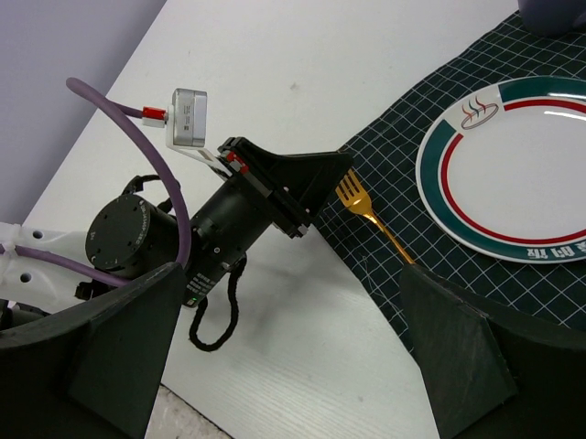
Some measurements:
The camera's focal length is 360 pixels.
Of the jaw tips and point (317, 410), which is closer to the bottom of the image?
Point (317, 410)
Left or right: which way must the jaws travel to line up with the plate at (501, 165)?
Right
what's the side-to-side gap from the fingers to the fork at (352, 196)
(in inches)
2.5 inches to the right
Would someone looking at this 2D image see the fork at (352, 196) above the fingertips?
Yes
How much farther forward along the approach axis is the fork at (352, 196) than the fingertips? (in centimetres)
18.2 centimetres
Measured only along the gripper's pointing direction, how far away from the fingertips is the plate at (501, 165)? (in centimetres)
19.2 centimetres
